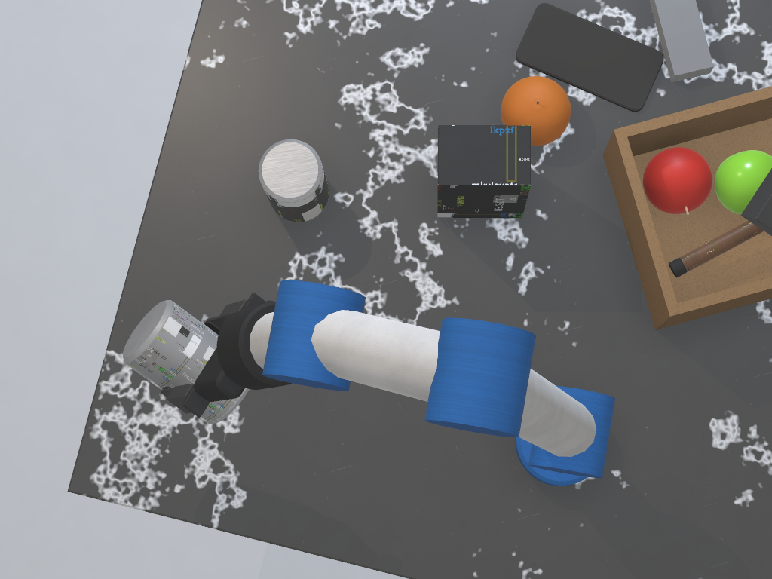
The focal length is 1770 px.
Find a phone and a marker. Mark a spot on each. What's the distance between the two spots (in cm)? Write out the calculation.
Phone: at (589, 57), depth ≈ 194.0 cm
Marker: at (714, 248), depth ≈ 186.6 cm
Gap across the image ≈ 24.3 cm
Depth gap = 194.0 - 186.6 = 7.4 cm
Straight-line distance = sqrt(gap across the image^2 + depth gap^2) = sqrt(24.3^2 + 7.4^2) = 25.4 cm
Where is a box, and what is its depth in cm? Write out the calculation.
Location: (483, 170)
Edge pixels: (438, 171), (530, 171)
Size in the image = 530 - 438 = 92 px
Real size ≈ 9.1 cm
Depth = focal length * real size / size in the image = 1770 * 9.1 / 92 = 175.1 cm
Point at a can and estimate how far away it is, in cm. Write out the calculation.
Location: (294, 180)
Edge pixels: (266, 194), (322, 166)
Size in the image = sqrt((322 - 266)^2 + (194 - 166)^2) = 63 px
Real size ≈ 6.4 cm
Depth = focal length * real size / size in the image = 1770 * 6.4 / 63 = 179.8 cm
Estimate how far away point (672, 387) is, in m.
1.895
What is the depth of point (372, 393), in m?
1.903
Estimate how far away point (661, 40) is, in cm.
194.0
